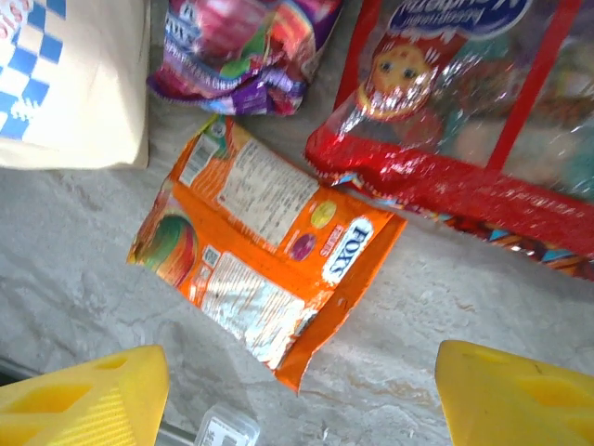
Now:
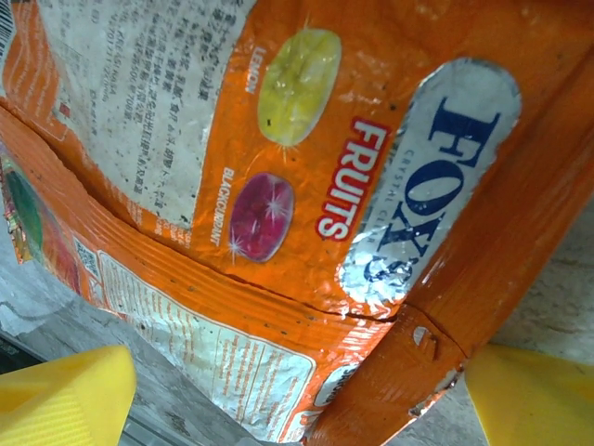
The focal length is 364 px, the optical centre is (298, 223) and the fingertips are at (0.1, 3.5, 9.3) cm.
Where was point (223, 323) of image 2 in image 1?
[275, 283]
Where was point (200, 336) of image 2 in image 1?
[261, 291]
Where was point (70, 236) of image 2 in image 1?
[203, 246]
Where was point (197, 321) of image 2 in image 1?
[264, 283]
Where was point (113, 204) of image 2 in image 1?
[245, 235]
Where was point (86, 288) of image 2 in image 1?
[194, 274]
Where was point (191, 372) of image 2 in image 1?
[243, 315]
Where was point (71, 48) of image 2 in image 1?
[247, 183]
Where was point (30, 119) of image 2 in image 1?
[201, 198]
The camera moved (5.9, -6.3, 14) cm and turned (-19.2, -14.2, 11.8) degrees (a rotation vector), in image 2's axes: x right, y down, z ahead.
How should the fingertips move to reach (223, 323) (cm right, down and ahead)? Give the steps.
In image 1: (275, 283)
Lens distortion: small
Without the rotation = (275, 283) rotated by (19.2, 14.2, -11.8) degrees = (366, 154)
Parallax in y = 154 - 323 = -169 px
Pixels from centre = 154 - 223 = -69 px
Depth = (focal length · move down - pixels from centre · move ahead) / parallax = (364 · (-6.3) - (-69) · 14) / (-169) = (-2293.2 - (-966)) / (-169) = -1327.2 / (-169) = 7.9 cm
Right of the camera = (x - centre x) · depth / focal length = (223 - 298) · 7.9 / 364 = -1.6 cm
Down from the camera = (y - centre y) · depth / focal length = (323 - 223) · 7.9 / 364 = 2.2 cm
Offset = (right, down, depth) - fingertips = (-1.6, 2.2, 7.9) - (0.1, 3.5, 9.3) = (-1.7, -1.3, -1.4) cm
Would closing now pinch that exact spot? no
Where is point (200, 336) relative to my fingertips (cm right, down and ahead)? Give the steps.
In image 1: (261, 291)
Lens distortion: small
Without the rotation = (261, 291) rotated by (19.2, 14.2, -11.8) degrees = (354, 165)
Parallax in y = 165 - 336 = -171 px
Pixels from centre = 165 - 223 = -58 px
Depth = (focal length · move down - pixels from centre · move ahead) / parallax = (364 · (-6.3) - (-58) · 14) / (-171) = (-2293.2 - (-812)) / (-171) = -1481.2 / (-171) = 8.7 cm
Right of the camera = (x - centre x) · depth / focal length = (200 - 298) · 8.7 / 364 = -2.3 cm
Down from the camera = (y - centre y) · depth / focal length = (336 - 223) · 8.7 / 364 = 2.7 cm
Offset = (right, down, depth) - fingertips = (-2.3, 2.7, 8.7) - (0.1, 3.5, 9.3) = (-2.4, -0.8, -0.6) cm
Would closing now pinch that exact spot? maybe
